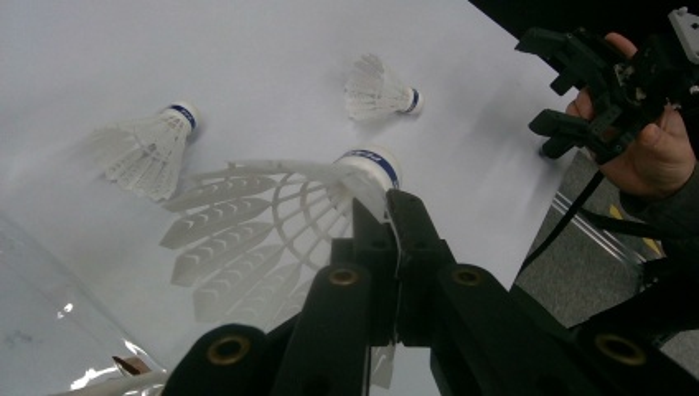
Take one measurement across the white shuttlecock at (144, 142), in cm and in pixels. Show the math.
Actual size ≈ 6.7 cm
Edge pixels: (99, 128), (182, 155)
Apparent size = sqrt((182 - 99)^2 + (155 - 128)^2) = 87 px
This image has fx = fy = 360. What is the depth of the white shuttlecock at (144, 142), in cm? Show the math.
Distance from the camera = focal length * actual size / apparent size = 360 * 6.7 / 87 = 27.7 cm
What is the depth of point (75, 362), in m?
0.211
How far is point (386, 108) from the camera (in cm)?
35.3
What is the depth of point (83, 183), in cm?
25.4
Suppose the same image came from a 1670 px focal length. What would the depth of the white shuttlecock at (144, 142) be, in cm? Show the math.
Distance from the camera = focal length * actual size / apparent size = 1670 * 6.7 / 87 = 128.6 cm
